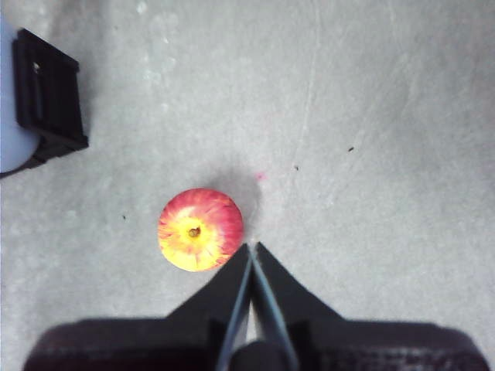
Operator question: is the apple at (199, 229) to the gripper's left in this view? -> yes
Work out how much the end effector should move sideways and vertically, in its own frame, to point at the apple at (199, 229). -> left: 1.8 inches and down: 2.8 inches
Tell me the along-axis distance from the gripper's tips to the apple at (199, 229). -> 5.8 inches
